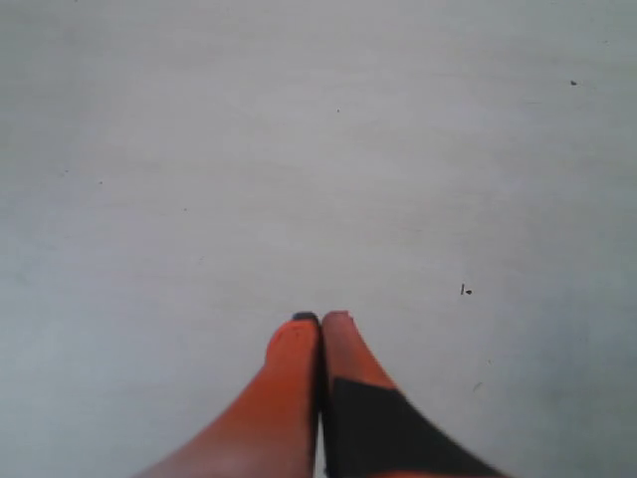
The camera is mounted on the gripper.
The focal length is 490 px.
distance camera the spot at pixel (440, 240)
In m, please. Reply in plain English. That's 0.371 m.
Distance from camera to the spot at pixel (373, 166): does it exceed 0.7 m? No
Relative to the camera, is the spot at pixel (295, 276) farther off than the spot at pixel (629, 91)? No
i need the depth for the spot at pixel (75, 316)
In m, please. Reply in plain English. Close to 0.319 m.
